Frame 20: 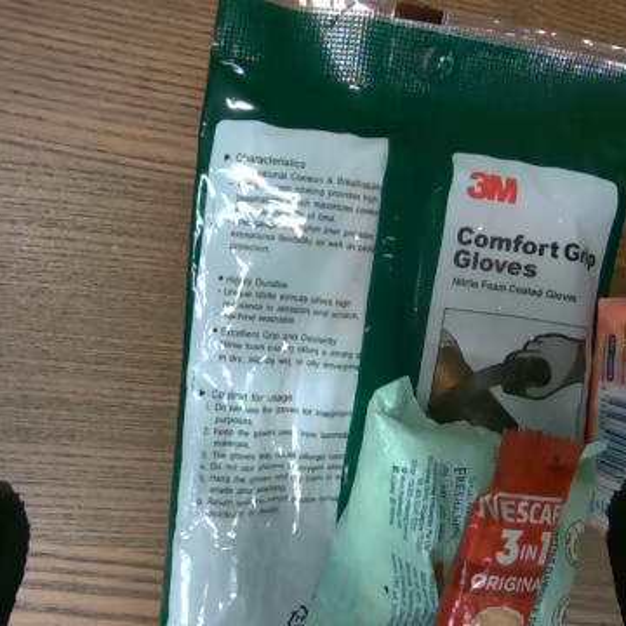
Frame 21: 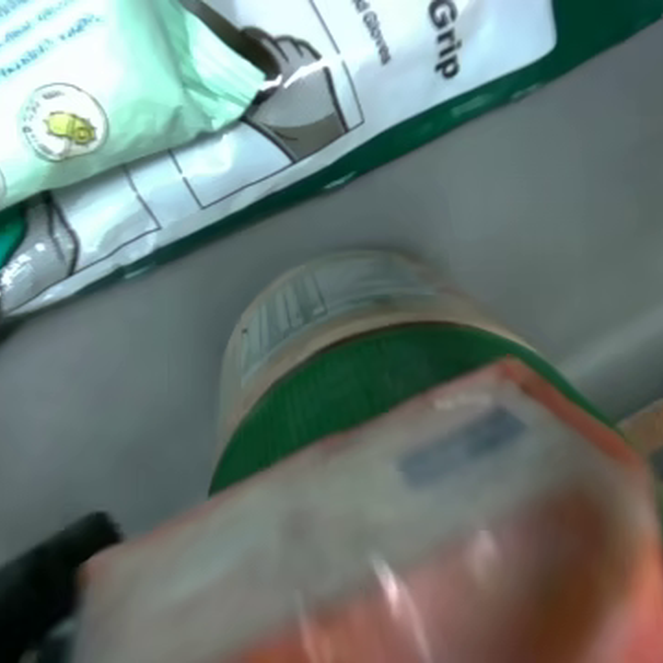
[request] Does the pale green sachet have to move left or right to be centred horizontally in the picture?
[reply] right
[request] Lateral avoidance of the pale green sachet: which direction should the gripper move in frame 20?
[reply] left
